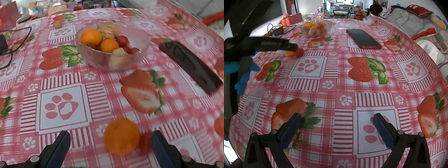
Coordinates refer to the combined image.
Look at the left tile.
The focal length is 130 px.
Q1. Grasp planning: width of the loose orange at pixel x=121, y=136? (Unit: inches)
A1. Around 1.5 inches.

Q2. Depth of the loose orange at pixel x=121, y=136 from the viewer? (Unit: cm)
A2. Around 11.7 centimetres.

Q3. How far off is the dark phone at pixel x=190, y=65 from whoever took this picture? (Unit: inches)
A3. Around 8.7 inches.

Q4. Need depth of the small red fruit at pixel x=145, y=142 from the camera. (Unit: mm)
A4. Around 124 millimetres.

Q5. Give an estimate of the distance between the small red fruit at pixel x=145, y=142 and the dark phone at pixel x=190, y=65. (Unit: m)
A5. Around 0.196 metres.

